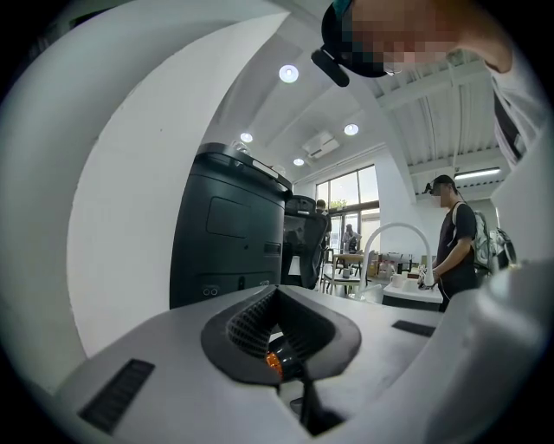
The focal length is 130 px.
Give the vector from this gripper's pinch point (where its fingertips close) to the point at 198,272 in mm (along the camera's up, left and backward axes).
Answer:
(-104, 250, -247)

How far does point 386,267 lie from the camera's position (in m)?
3.001

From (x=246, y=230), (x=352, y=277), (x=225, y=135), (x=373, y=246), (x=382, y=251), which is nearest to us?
(x=246, y=230)

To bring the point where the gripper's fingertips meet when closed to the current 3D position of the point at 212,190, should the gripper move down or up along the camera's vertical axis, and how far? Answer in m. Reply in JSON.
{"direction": "up", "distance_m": 0.158}

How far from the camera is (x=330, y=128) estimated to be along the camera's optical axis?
450.0 centimetres

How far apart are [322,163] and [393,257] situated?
5084 millimetres

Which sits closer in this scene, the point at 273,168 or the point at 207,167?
the point at 207,167

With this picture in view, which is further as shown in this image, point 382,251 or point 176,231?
point 382,251

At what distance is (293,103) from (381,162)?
4.074 meters

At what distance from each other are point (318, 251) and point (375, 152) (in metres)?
5.675

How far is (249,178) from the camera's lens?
1.626 ft

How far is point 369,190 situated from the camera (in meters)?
4.722

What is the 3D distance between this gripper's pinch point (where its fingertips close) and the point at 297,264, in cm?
96.4

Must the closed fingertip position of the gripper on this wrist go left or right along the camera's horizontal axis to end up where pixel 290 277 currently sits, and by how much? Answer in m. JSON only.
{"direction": "right", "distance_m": 0.100}

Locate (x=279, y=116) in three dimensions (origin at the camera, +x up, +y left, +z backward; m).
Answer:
(4.268, -0.091, -4.468)

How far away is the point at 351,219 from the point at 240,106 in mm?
6710

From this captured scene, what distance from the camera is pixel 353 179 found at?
540.1 centimetres

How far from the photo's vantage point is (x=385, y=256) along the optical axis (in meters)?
3.410

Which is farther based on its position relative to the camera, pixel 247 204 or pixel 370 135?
pixel 370 135

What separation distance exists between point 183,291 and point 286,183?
0.558 metres

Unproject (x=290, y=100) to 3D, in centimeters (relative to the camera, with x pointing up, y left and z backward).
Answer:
(439.5, -48.6, -370.3)

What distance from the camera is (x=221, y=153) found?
363mm

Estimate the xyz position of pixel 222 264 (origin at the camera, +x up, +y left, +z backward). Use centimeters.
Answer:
(-14.3, 18.2, -40.5)

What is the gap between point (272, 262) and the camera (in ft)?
1.877

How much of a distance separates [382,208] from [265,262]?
205.92 inches

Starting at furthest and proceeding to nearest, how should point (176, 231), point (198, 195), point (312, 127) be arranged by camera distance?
point (312, 127)
point (198, 195)
point (176, 231)

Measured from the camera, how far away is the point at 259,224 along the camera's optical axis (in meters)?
0.526
